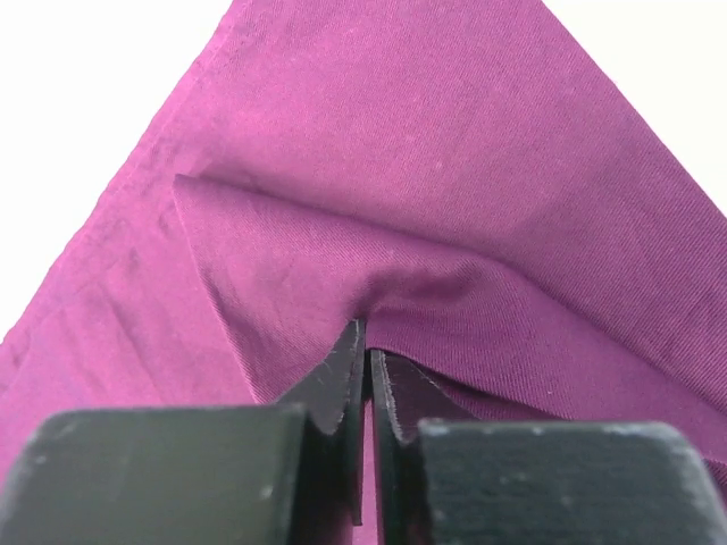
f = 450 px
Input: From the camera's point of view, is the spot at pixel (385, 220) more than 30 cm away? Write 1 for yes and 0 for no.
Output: 0
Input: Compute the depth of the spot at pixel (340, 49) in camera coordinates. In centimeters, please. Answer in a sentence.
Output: Along the camera's viewing axis, the spot at pixel (340, 49) is 13.9 cm out.
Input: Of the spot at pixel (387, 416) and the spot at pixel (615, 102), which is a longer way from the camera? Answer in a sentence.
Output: Of the spot at pixel (387, 416) and the spot at pixel (615, 102), the camera is farther from the spot at pixel (615, 102).
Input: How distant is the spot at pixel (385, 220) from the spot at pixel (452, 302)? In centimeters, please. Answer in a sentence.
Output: The distance separating the spot at pixel (452, 302) and the spot at pixel (385, 220) is roughly 3.4 cm.
